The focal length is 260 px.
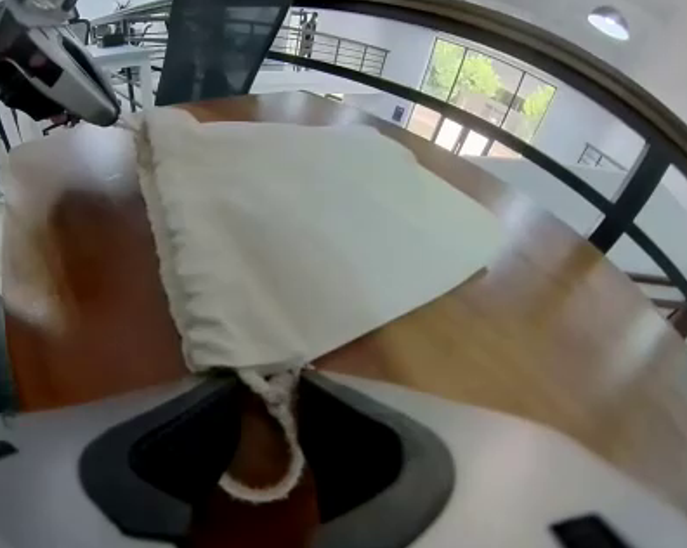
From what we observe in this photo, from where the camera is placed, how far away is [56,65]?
0.077 metres

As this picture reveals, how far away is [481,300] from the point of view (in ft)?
0.692

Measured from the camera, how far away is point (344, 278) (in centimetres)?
18.2

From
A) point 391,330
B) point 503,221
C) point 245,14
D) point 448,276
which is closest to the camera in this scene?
point 391,330

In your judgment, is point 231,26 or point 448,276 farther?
point 231,26

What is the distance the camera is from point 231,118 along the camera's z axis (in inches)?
12.60

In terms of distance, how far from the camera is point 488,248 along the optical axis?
0.863ft

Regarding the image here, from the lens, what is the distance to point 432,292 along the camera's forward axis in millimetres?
200

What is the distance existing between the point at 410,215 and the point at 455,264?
2.39 inches

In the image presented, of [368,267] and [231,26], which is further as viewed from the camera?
[231,26]

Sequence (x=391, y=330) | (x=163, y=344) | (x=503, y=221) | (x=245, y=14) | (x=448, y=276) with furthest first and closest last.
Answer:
(x=245, y=14), (x=503, y=221), (x=448, y=276), (x=391, y=330), (x=163, y=344)

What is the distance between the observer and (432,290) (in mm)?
202

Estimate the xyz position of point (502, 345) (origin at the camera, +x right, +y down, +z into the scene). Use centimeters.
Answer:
(11.5, 5.2, 18.7)

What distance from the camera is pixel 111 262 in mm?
133

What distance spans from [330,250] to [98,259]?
0.556 feet

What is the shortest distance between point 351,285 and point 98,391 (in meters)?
0.161

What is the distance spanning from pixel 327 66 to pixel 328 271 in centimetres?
71.2

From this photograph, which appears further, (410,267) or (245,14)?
(245,14)

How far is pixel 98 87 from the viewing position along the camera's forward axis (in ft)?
0.393

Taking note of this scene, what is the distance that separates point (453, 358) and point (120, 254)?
23.4 centimetres

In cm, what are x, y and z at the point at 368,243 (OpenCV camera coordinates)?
(2.0, -2.4, 21.1)

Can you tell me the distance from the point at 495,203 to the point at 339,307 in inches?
12.01

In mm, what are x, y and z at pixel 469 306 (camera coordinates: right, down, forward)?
(96, 25, 203)
